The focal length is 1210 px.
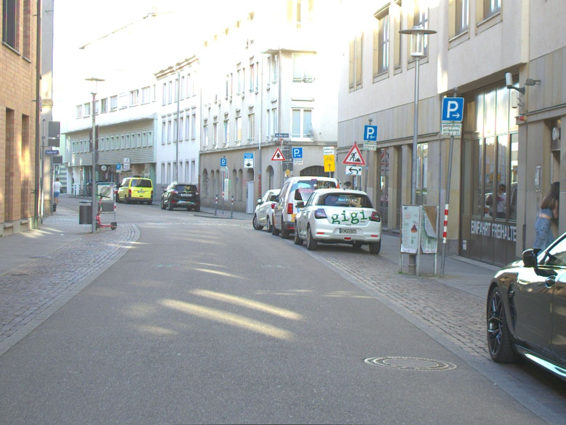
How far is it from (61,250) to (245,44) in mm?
43088

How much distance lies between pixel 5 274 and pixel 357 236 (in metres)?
10.7

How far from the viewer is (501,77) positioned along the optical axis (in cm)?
2743

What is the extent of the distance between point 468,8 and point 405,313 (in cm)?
1720

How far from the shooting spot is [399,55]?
3748 centimetres

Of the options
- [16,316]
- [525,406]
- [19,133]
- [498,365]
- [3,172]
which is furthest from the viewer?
[19,133]

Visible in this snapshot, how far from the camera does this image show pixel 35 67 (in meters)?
36.1

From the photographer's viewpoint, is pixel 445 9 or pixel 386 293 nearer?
pixel 386 293

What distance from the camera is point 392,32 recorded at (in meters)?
39.9

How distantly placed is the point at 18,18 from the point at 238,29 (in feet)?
122

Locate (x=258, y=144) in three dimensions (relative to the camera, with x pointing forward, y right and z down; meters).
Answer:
(65.06, -1.30, -3.61)

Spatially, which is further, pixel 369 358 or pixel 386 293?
pixel 386 293

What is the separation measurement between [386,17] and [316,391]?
1275 inches

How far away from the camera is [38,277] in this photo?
18.9m

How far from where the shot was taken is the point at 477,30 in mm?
28065

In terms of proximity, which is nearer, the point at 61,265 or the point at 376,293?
the point at 376,293

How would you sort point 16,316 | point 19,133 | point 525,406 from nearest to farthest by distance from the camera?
point 525,406 → point 16,316 → point 19,133

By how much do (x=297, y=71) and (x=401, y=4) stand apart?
20770 millimetres

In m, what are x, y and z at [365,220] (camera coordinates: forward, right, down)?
(28.42, 1.94, 0.18)

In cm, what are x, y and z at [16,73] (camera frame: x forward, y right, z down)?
(3283, -723, -374)

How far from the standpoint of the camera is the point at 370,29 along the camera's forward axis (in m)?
42.8

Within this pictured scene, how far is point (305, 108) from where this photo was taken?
58298 mm

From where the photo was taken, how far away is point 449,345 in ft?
37.4
